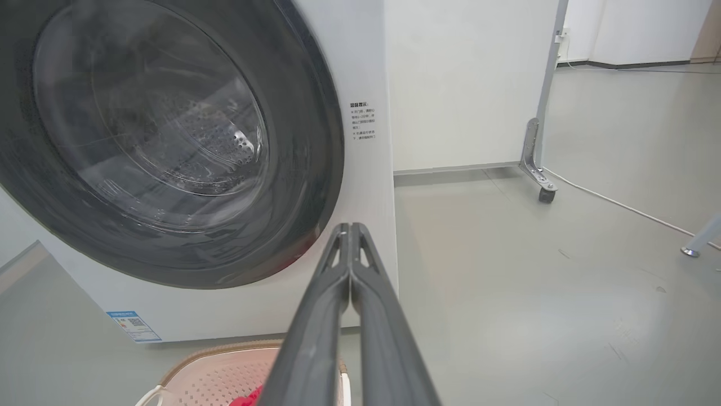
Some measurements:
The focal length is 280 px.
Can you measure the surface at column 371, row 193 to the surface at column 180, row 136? 0.297 metres.
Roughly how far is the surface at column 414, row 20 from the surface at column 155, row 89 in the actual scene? 0.725 metres.
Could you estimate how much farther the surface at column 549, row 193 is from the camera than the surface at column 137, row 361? 0.318 metres.
